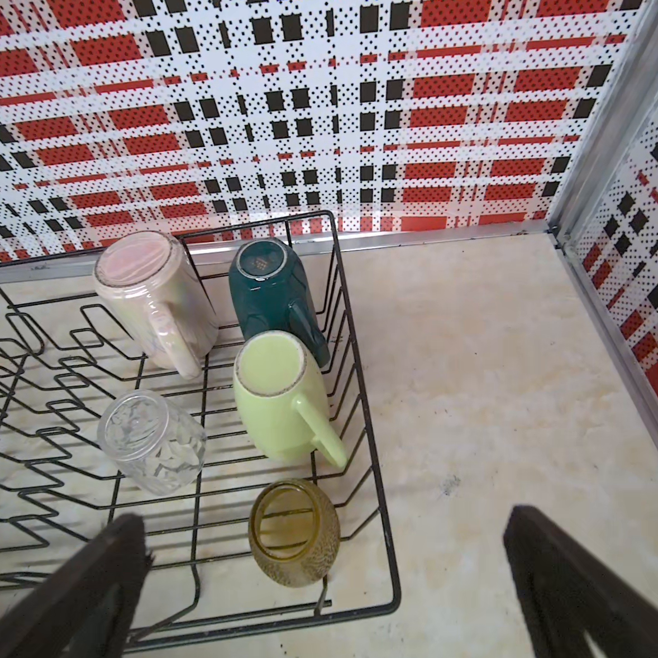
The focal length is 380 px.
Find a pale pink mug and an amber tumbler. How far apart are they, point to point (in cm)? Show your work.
Pale pink mug: at (156, 303), depth: about 34.0 cm
Amber tumbler: at (292, 534), depth: about 27.1 cm
Offset across the image: about 20.7 cm
Depth offset = 34.0 - 27.1 = 6.9 cm
Total distance = sqrt(offset across the image^2 + depth offset^2) = sqrt(20.7^2 + 6.9^2) = 21.8 cm
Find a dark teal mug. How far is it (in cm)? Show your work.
Location: (270, 297)
Edges: (237, 319), (312, 296)
Apparent span = sqrt((312 - 237)^2 + (319 - 296)^2) = 78 px
Physical span: about 7.4 cm
Depth = focal length * physical span / apparent span = 380 * 7.4 / 78 = 36.1 cm
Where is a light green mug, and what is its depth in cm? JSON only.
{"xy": [279, 406], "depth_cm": 28.5}
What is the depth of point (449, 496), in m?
0.35
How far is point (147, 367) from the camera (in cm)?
45.4
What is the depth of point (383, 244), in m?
0.55
